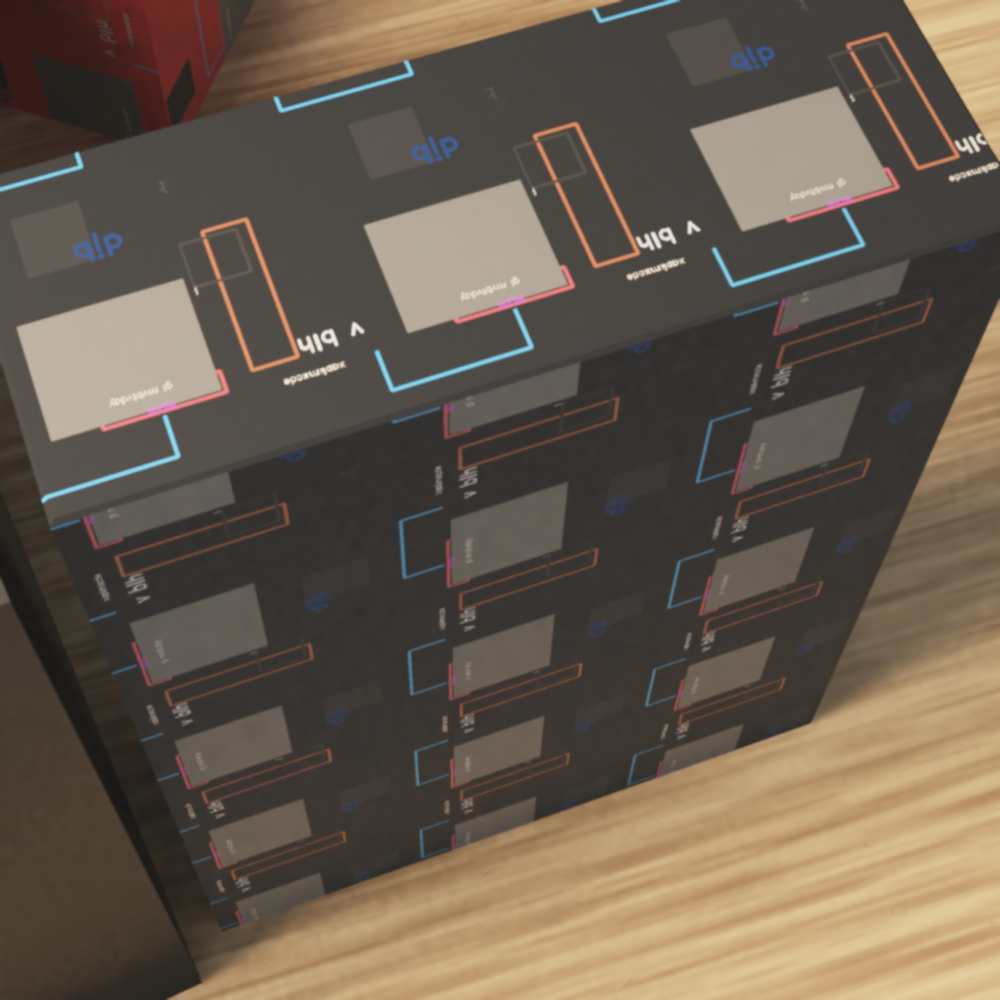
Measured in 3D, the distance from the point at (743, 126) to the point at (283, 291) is 7.7 centimeters.
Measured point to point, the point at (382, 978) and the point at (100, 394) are 22.4 centimeters apart.
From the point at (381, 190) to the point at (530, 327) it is 3.3 centimeters.
